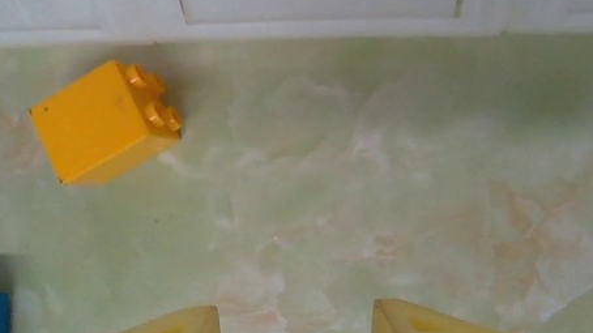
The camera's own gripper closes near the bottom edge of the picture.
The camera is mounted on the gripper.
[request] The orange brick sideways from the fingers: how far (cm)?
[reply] 6.6 centimetres left
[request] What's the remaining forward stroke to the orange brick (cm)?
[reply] 9.6 centimetres
